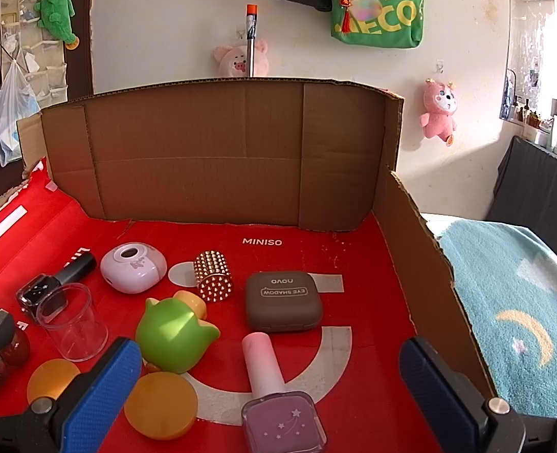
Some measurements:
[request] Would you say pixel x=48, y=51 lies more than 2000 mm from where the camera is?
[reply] nope
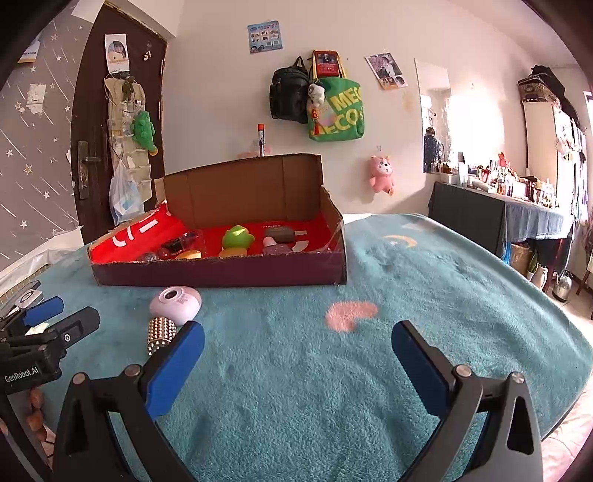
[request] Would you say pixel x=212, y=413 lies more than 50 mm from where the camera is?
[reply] yep
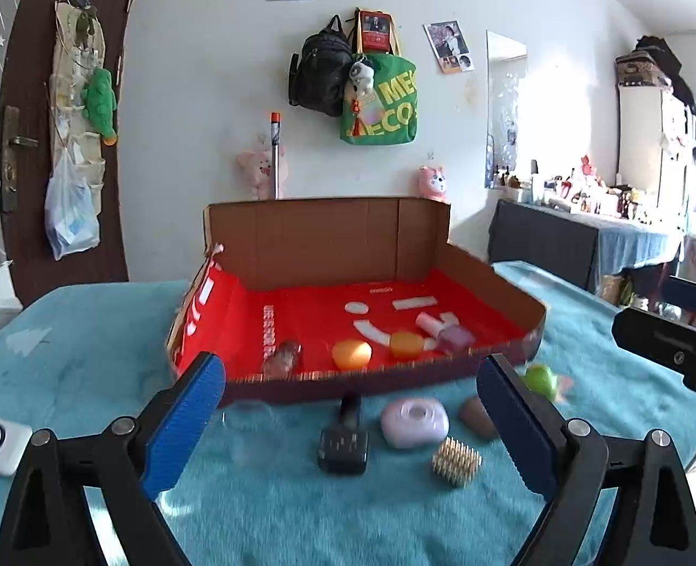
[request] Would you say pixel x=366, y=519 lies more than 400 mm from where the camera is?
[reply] nope
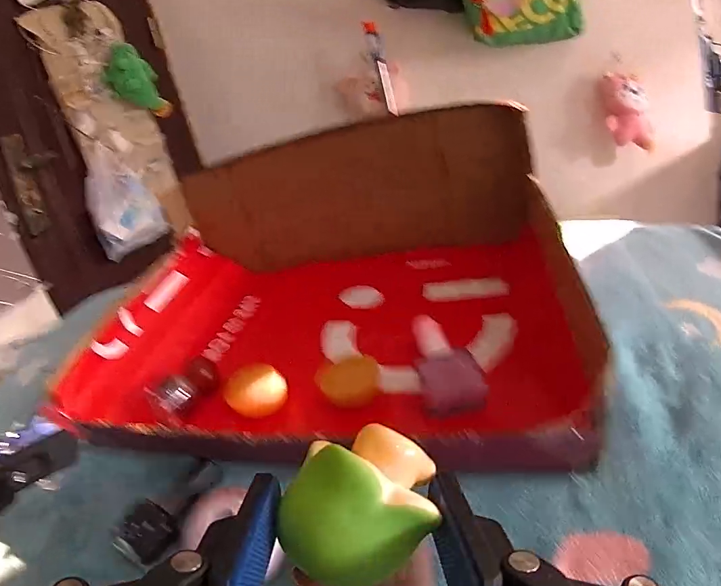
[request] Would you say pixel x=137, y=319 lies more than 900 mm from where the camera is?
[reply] nope
